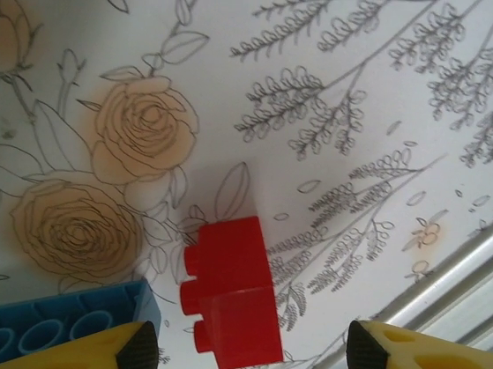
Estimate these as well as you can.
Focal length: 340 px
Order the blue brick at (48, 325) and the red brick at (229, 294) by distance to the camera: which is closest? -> The red brick.
